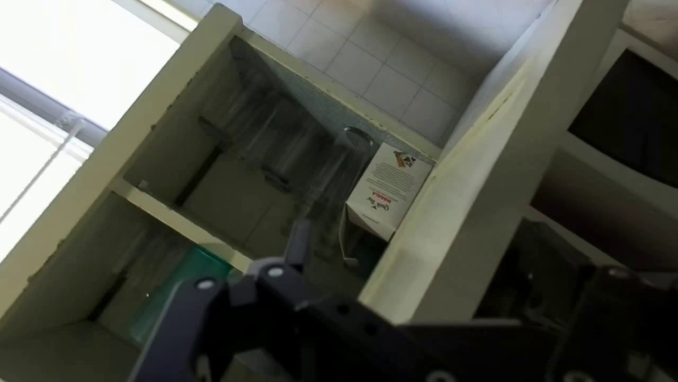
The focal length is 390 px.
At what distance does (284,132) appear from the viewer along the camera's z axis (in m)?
0.726

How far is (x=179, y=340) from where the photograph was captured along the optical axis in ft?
0.286

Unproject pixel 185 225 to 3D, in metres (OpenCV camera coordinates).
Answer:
(-0.218, 0.046, 0.543)

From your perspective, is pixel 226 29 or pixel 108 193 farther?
pixel 226 29

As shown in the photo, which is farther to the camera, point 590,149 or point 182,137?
point 182,137

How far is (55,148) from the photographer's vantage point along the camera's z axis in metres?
0.840

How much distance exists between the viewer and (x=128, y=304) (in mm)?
785

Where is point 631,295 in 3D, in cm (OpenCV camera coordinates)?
(7.7, 2.7, 10.3)

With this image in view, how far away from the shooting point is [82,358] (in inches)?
24.44

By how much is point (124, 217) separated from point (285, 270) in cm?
57.9

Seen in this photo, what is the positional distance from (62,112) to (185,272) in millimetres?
603

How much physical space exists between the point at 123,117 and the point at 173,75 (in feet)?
0.300

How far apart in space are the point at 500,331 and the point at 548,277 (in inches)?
2.26

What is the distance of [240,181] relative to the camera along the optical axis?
867 mm

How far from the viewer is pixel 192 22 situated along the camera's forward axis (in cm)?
93.0

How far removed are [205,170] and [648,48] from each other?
2.790ft

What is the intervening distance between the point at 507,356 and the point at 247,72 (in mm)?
697

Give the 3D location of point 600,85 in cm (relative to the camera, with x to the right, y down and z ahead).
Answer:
(39.9, -16.6, 60.0)

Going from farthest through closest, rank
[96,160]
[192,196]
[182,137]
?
1. [192,196]
2. [182,137]
3. [96,160]

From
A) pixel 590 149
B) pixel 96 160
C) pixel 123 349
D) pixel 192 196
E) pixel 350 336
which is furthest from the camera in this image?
pixel 192 196

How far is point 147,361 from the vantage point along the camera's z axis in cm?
8.2

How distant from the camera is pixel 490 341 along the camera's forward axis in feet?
0.296

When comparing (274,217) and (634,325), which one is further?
(274,217)
